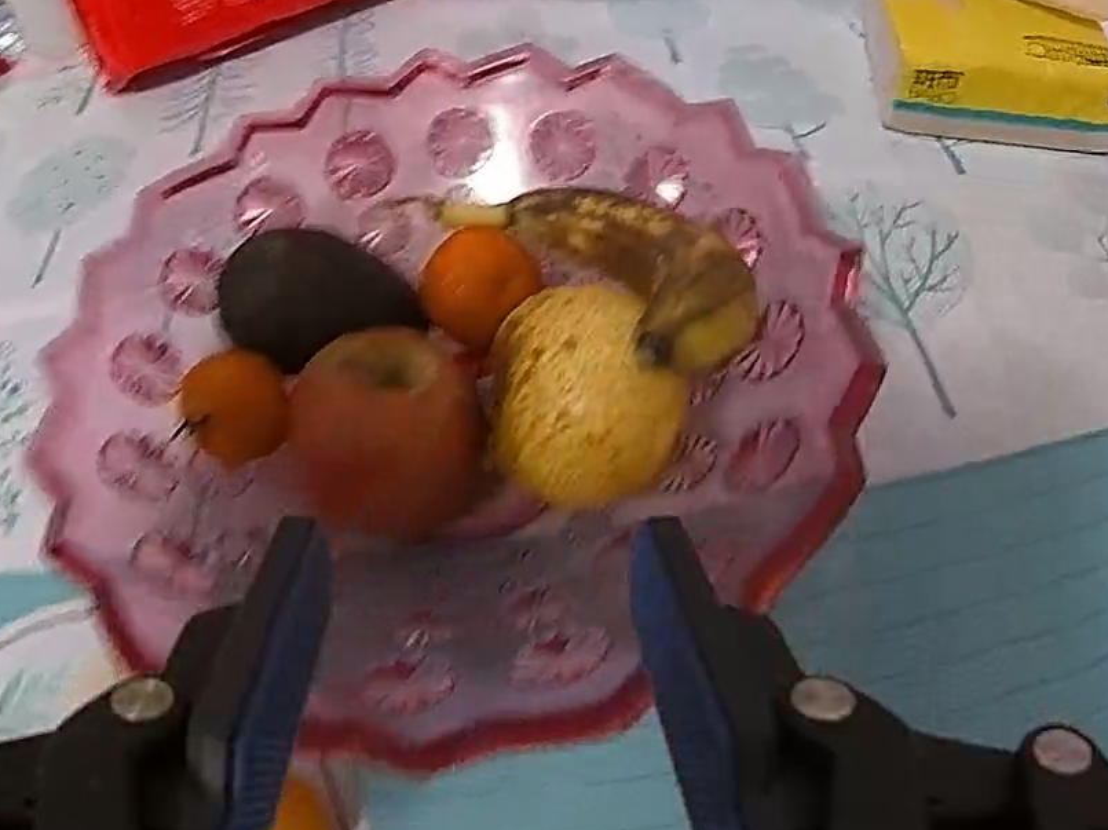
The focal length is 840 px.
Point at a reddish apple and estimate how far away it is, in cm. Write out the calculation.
Location: (387, 417)
Edges: (387, 328), (387, 536)
Apparent size = 536 - 328 = 208 px
Real size ≈ 6.7 cm
Depth = focal length × real size / apparent size = 840 × 6.7 / 208 = 27.1 cm
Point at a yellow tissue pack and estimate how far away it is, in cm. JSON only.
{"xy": [975, 64], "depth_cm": 33.2}
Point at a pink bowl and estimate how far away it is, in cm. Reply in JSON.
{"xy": [493, 635], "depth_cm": 23.1}
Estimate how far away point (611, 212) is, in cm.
29.0
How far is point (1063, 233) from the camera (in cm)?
32.2
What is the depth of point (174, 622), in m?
0.217
